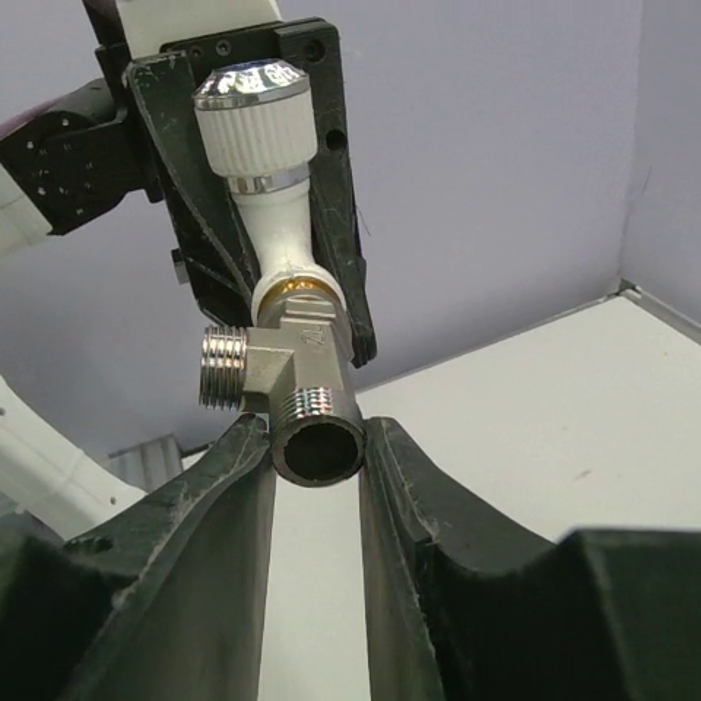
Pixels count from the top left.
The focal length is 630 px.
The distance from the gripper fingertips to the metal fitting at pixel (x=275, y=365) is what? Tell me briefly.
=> Around 0.017m, I'd say.
